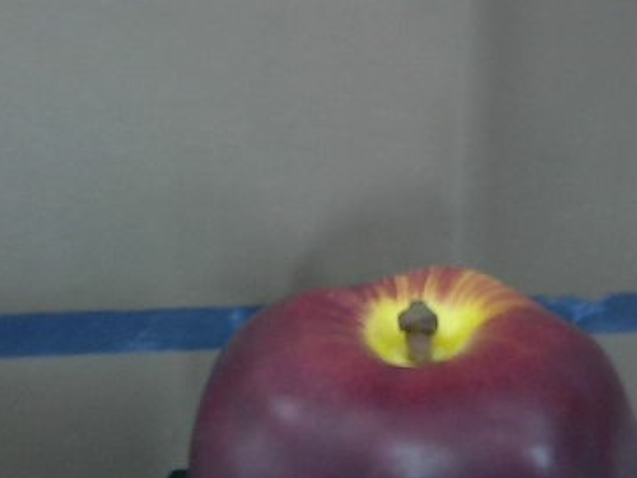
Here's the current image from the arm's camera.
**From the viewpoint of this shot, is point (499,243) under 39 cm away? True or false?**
true

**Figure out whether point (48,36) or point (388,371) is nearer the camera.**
point (388,371)

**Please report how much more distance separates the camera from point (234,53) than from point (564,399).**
5.8 cm

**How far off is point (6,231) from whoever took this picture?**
17.7 cm

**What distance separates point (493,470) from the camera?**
11.0 cm

